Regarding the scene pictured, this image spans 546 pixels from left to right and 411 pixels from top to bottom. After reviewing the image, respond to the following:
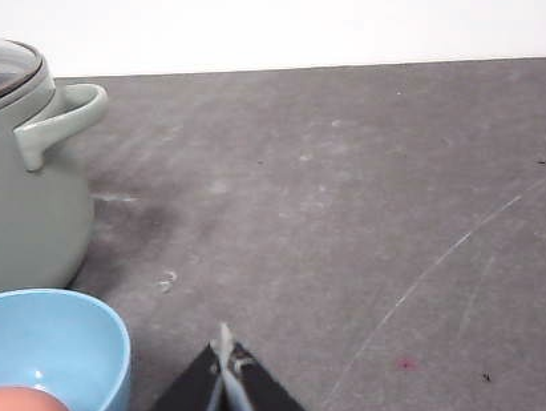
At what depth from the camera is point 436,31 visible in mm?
728

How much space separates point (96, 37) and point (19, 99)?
0.542m

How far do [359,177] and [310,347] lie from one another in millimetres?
202

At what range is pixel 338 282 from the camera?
364 millimetres

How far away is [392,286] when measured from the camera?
357mm

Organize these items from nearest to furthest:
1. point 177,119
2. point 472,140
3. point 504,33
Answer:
point 472,140, point 177,119, point 504,33

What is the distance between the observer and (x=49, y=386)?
0.281 meters

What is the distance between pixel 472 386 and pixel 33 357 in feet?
0.692

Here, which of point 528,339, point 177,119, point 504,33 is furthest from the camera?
point 504,33

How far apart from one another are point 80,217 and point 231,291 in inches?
4.09

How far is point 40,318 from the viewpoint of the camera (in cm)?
28.4

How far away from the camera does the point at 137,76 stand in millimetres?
807

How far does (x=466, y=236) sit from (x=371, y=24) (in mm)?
413

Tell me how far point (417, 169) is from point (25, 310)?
323 millimetres

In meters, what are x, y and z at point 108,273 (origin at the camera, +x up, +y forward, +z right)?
(-0.045, 0.391, -0.110)

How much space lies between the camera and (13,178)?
30.3cm

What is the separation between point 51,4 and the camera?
0.801 metres

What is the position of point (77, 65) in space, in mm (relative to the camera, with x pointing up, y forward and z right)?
(195, 835, -273)

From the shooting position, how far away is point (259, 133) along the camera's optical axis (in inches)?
23.09

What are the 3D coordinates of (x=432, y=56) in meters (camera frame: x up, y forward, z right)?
(0.175, 0.741, 0.187)

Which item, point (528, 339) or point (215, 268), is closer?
point (528, 339)

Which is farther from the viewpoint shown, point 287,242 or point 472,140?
point 472,140

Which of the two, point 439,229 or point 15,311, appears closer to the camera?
point 15,311
